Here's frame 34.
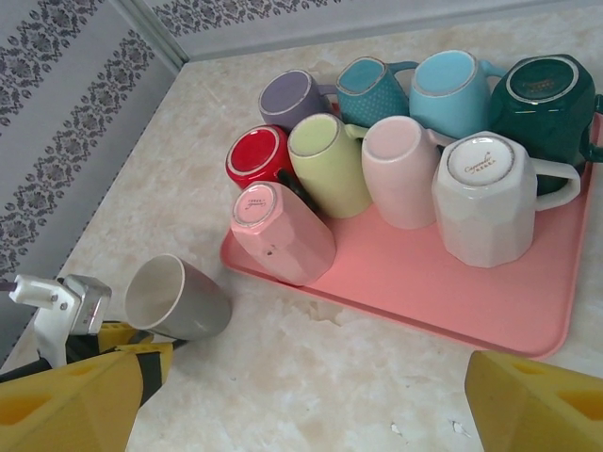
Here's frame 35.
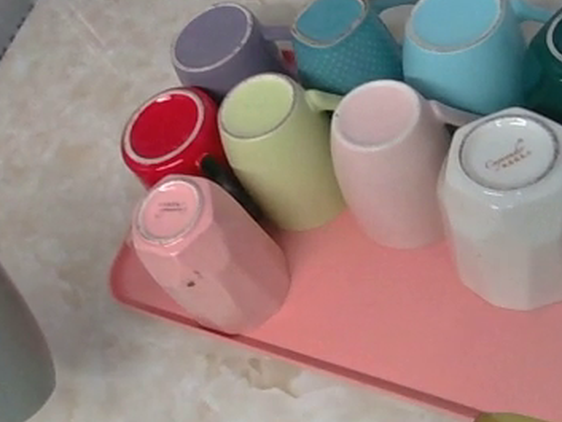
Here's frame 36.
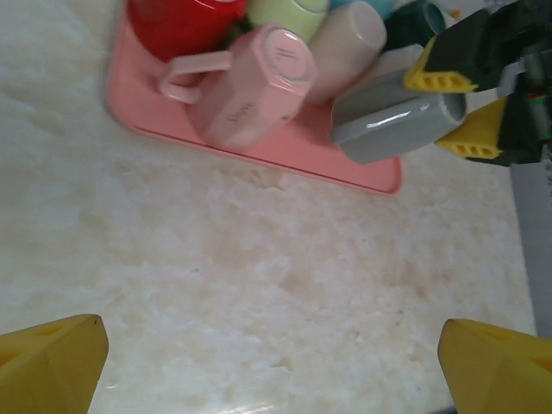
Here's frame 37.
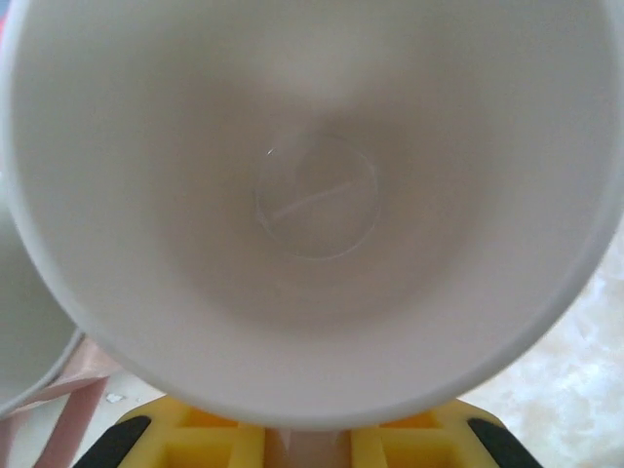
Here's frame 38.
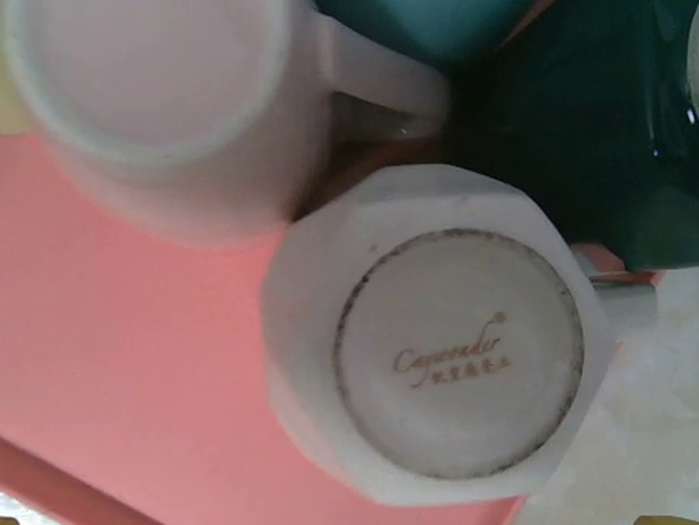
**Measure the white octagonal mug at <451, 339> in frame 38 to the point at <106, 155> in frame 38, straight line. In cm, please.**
7 centimetres

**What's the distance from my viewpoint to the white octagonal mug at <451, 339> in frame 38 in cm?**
11 centimetres

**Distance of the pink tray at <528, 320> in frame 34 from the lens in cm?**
31 centimetres

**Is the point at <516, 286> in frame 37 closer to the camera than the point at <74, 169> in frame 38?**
yes

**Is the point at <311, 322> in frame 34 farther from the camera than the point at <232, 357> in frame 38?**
yes

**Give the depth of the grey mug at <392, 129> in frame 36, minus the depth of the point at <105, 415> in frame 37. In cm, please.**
8 centimetres

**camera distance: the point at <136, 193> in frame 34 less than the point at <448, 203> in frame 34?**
no

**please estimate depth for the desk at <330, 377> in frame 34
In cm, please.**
36 centimetres

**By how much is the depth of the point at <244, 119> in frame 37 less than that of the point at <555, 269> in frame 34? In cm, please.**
21 centimetres

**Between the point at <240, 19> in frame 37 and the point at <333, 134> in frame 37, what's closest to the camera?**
the point at <240, 19> in frame 37

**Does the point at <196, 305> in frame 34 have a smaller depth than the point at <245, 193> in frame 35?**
yes

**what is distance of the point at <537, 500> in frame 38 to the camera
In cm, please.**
23 centimetres

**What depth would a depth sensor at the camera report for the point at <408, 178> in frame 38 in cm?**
12 centimetres

